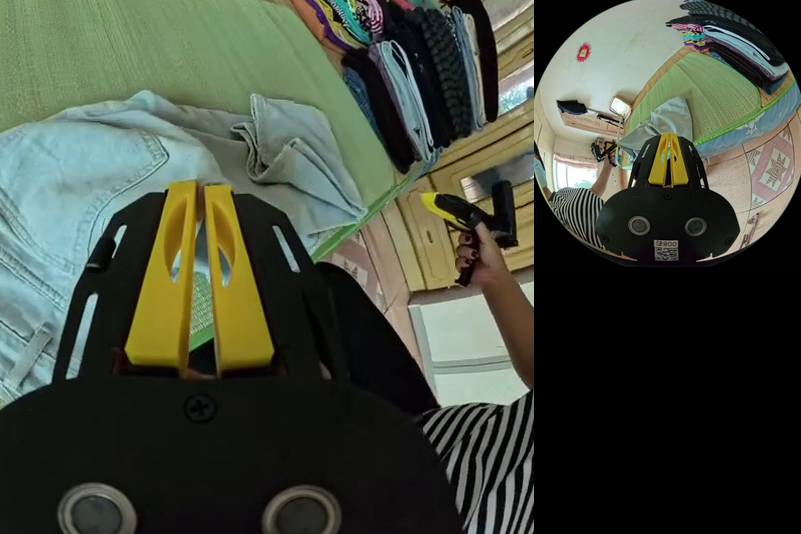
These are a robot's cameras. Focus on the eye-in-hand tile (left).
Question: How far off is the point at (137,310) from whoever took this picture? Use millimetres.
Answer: 71 mm.

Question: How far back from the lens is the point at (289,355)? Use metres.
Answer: 0.072 m.

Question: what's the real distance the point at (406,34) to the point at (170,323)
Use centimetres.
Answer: 102.7 cm.

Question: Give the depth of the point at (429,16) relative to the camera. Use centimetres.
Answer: 58.2 cm.

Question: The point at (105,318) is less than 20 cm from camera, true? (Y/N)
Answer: Y.

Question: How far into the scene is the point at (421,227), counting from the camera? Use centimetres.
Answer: 179.1 cm.

